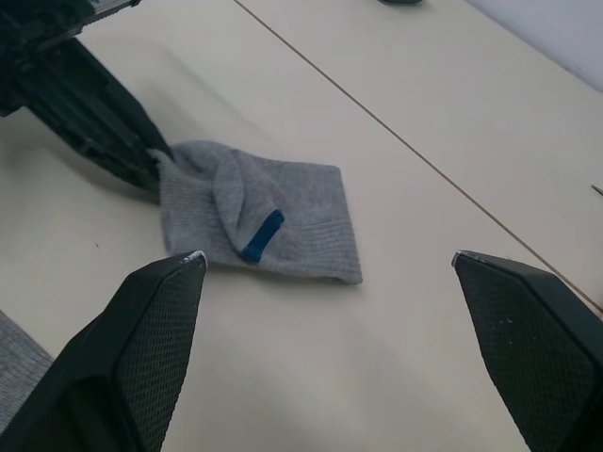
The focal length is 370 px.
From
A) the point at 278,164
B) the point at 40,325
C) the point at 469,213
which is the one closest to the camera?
the point at 40,325

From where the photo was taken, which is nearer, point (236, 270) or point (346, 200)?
point (236, 270)

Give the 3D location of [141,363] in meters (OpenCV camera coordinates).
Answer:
(-0.028, 0.025, 0.064)

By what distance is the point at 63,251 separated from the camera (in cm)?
16.2

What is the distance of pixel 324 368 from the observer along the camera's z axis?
16.8 cm

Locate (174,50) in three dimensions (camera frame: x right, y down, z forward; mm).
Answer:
(-93, -128, 269)

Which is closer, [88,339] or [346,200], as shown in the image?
[88,339]

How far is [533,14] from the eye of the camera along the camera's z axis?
1.572 ft

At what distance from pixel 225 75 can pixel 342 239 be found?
157mm

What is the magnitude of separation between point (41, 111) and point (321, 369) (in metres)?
0.174

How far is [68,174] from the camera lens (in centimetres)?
18.3

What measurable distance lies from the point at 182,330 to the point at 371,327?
12.4 centimetres

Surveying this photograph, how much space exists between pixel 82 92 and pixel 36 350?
0.116m

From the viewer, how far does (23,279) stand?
0.494 ft

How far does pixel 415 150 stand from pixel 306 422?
0.726 ft

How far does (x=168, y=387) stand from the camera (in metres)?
0.075

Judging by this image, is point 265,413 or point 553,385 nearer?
point 553,385

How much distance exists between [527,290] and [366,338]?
0.121m

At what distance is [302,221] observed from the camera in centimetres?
20.1

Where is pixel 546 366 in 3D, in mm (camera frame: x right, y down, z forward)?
(45, 26, 66)

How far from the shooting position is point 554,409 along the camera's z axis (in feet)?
0.210

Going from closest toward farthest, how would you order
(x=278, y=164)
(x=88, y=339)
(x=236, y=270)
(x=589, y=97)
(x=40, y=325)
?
(x=88, y=339) → (x=40, y=325) → (x=236, y=270) → (x=278, y=164) → (x=589, y=97)

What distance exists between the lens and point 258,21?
34.1 centimetres
